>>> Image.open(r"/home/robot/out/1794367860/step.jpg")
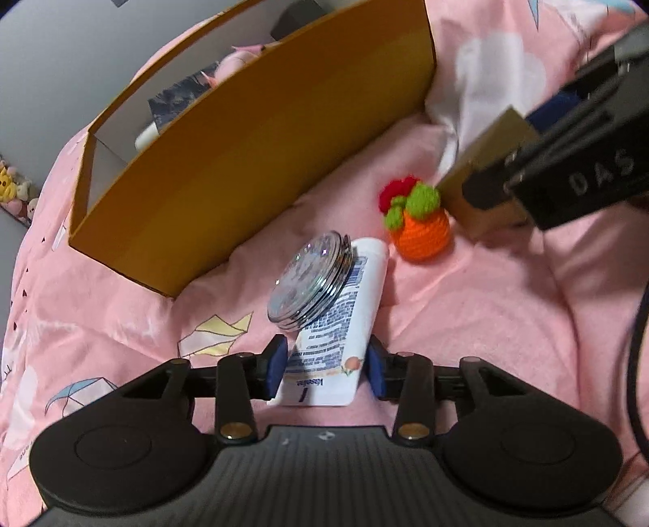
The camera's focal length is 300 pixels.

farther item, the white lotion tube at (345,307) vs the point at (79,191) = point at (79,191)
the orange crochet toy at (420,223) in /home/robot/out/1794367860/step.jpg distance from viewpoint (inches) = 7
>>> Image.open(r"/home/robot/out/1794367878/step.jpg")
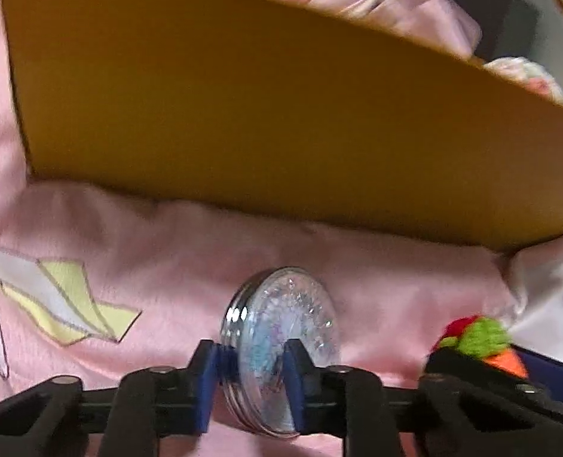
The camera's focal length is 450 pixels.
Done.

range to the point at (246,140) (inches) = 6
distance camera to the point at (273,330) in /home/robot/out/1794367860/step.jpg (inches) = 8
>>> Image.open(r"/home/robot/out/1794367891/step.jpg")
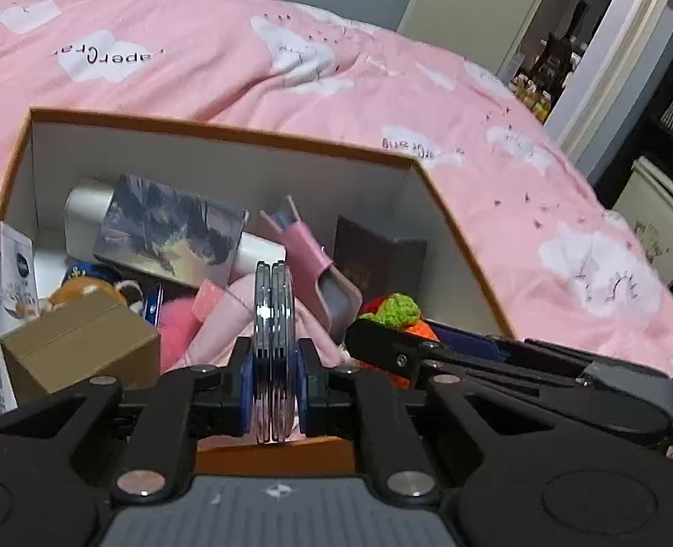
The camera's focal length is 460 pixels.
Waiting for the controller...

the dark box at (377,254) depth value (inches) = 13
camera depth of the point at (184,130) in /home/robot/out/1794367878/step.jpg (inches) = 6
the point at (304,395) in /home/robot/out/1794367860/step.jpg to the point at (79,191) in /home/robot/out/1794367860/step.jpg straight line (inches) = 9
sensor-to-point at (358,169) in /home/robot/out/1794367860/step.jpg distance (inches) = 9
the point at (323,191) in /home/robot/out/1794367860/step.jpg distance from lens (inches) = 9
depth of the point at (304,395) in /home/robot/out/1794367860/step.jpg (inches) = 5
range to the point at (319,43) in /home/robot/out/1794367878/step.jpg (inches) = 5
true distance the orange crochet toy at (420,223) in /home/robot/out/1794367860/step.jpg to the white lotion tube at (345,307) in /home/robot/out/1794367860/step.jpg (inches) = 3
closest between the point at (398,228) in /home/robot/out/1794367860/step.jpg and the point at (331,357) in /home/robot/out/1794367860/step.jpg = point at (331,357) in /home/robot/out/1794367860/step.jpg
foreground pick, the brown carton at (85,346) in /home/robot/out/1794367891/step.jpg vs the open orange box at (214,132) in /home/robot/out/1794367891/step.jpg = brown carton
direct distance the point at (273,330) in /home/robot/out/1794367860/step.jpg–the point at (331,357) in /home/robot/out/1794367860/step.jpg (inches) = 3
